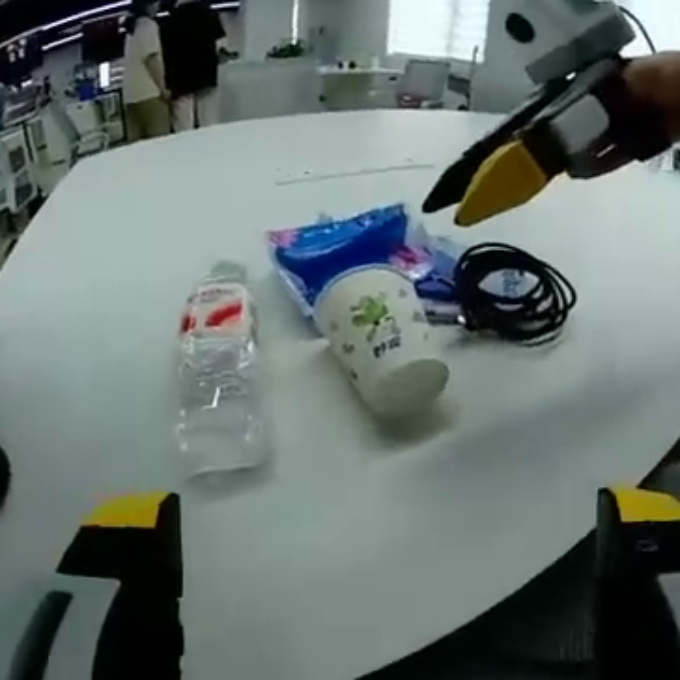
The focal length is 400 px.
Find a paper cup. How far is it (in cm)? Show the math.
Position in the image: (370, 316)
Edges: (346, 274), (425, 405)
Size in pixels = √((425 - 346)² + (405 - 274)²) = 153 px
True size ≈ 9.8 cm
Distance = focal length · true size / size in pixels = 400 · 9.8 / 153 = 25.6 cm
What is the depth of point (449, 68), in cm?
269.4
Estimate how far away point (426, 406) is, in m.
0.256
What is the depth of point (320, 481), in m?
0.208
